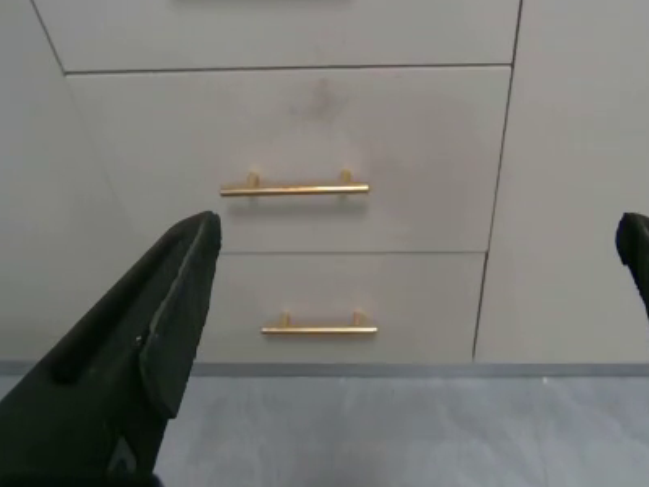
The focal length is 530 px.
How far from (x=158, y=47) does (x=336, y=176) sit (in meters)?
0.218

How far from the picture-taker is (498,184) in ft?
1.924

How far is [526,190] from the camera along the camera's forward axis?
589 mm

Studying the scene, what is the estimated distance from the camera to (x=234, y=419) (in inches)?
31.63

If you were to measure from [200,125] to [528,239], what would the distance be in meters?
0.412

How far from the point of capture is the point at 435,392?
0.791 metres

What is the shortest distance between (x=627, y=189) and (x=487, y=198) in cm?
16.2

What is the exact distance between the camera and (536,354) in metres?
0.818

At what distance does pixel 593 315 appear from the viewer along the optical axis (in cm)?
73.6

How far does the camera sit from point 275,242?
687 mm

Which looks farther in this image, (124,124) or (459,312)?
(459,312)

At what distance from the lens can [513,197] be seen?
0.598m

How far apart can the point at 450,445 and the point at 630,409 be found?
0.278 meters

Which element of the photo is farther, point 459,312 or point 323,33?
point 459,312

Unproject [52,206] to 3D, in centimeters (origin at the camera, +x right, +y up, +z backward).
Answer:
(-32.4, 4.4, -67.4)

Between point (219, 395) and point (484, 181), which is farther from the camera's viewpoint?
point (219, 395)

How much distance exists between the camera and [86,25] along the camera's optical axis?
0.500 meters

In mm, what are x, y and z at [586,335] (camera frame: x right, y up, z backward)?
(403, -142, -772)

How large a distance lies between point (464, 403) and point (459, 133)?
1.404ft

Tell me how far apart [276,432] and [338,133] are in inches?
17.93

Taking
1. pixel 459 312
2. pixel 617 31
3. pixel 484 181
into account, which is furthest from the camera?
pixel 459 312

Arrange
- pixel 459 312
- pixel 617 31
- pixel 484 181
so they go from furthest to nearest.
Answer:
pixel 459 312
pixel 484 181
pixel 617 31

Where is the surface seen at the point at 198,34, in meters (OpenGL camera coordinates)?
(-0.113, 0.191, -0.497)
